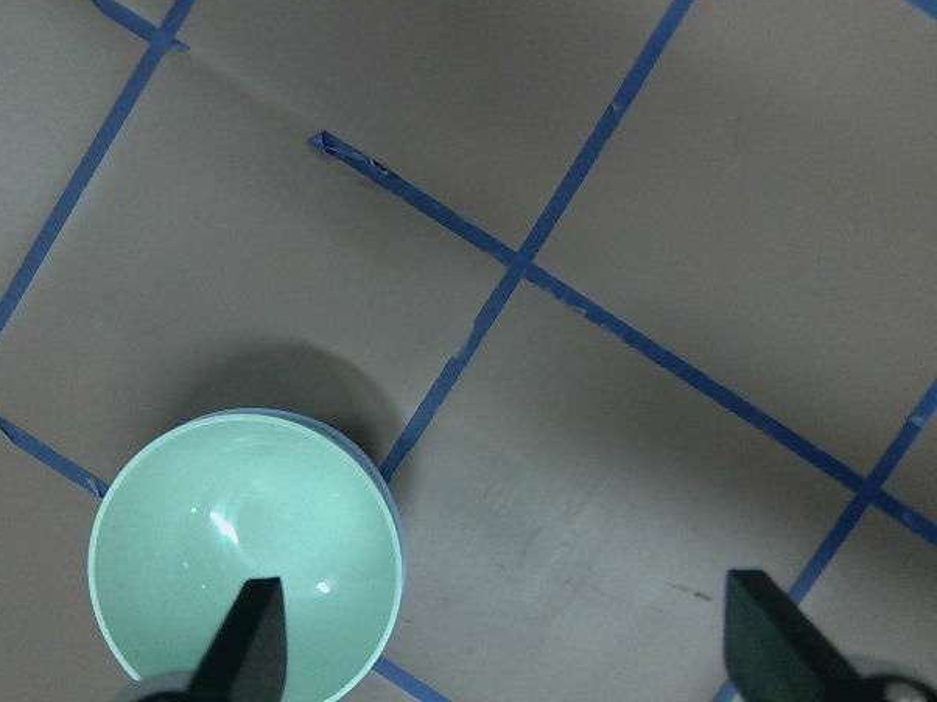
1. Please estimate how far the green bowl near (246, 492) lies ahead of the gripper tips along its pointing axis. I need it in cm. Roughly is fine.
24
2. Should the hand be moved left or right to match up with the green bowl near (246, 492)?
left
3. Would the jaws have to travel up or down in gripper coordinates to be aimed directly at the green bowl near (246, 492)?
down
